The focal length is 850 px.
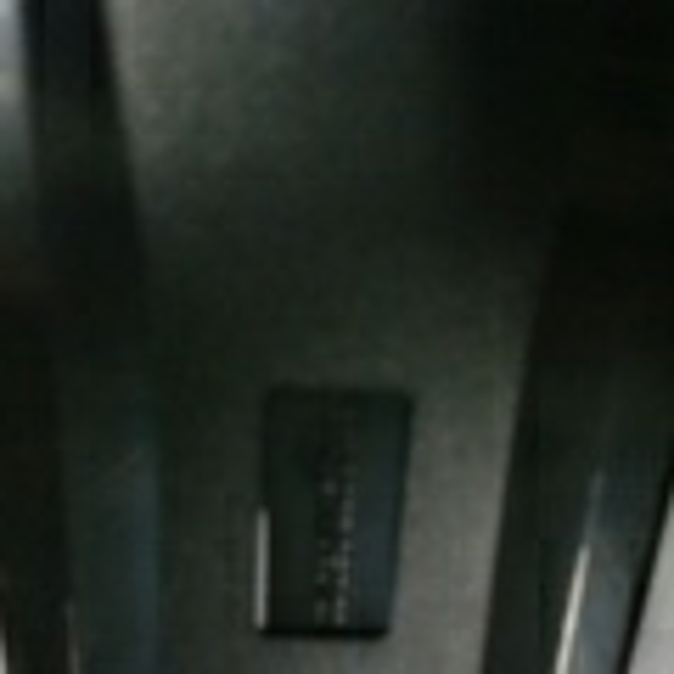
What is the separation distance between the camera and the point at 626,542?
61mm

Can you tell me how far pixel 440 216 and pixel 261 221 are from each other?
0.035ft

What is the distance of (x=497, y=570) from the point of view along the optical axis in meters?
0.06

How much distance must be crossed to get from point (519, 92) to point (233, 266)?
0.02 meters

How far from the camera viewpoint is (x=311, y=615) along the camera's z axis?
0.206 ft

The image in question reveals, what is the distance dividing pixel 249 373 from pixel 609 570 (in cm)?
2.9

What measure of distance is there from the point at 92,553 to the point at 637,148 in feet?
0.14

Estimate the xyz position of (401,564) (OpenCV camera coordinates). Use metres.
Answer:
(0.003, 0.014, 0.061)

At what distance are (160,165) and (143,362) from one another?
0.01 metres

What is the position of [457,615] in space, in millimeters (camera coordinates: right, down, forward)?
(7, 19, 63)

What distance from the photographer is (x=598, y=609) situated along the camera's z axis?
63mm

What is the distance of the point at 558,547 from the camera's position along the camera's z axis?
6.1cm

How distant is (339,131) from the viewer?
4.8 centimetres

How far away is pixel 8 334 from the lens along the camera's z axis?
0.175 ft

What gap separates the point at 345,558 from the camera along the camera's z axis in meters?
0.06

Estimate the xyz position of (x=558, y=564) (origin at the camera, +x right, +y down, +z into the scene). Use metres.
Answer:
(0.014, 0.014, 0.061)

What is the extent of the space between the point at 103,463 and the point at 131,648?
0.60 inches

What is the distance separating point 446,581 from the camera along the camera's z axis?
0.06 meters
